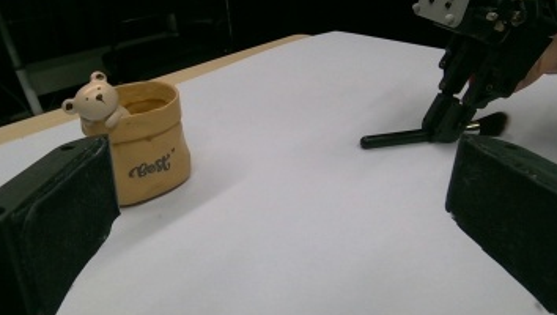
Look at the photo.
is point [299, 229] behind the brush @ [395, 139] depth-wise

no

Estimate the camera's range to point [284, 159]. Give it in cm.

about 32 cm

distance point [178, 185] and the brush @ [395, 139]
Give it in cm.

about 21 cm

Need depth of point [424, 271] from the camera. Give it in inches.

about 9 in

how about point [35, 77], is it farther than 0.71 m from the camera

yes

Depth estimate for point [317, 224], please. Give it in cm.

about 25 cm

